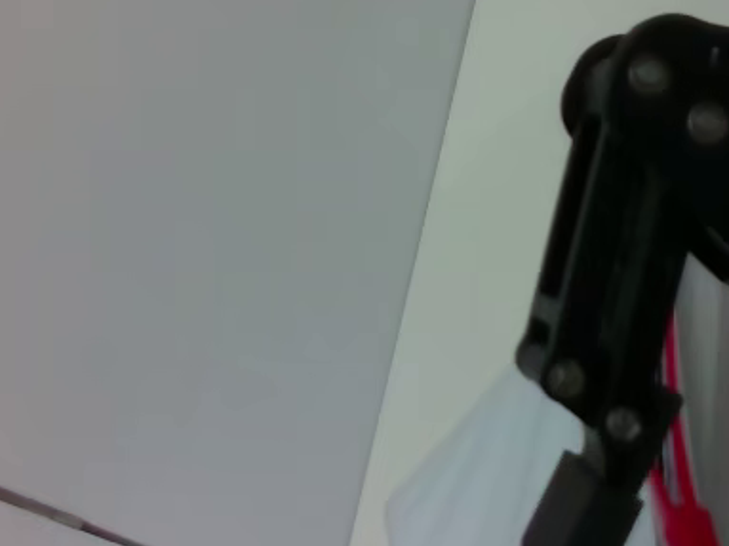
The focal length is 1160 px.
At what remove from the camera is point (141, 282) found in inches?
19.06

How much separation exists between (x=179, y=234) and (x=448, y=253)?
0.412ft

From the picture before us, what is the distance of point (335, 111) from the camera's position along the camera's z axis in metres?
0.572

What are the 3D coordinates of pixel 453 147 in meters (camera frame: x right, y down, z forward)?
(0.046, -0.065, 0.592)

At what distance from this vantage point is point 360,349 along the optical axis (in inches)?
21.07

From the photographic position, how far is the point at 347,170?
0.564 meters

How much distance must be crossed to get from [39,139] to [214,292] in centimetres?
9.5

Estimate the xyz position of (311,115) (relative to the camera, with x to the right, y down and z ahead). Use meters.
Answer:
(-0.026, -0.077, 0.563)

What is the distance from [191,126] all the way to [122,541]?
0.184m

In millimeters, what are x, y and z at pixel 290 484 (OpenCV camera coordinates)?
(-31, 89, 493)

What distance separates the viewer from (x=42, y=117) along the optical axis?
483mm

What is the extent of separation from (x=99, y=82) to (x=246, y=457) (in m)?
0.173

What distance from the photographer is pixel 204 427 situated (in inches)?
18.88

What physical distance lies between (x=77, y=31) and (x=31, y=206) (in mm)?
86

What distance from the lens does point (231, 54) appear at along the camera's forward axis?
547 millimetres

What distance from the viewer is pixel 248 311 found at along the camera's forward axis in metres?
0.509

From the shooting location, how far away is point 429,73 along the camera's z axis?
617 millimetres

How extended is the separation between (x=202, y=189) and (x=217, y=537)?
15.1 centimetres
